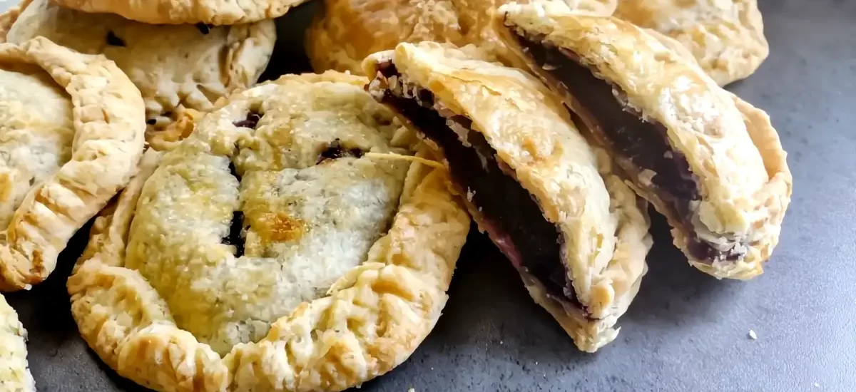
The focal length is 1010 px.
(1) camera to the golden brown hand pie at (526, 180) distance pls
No need to be exact.
Solution: ~244 mm.
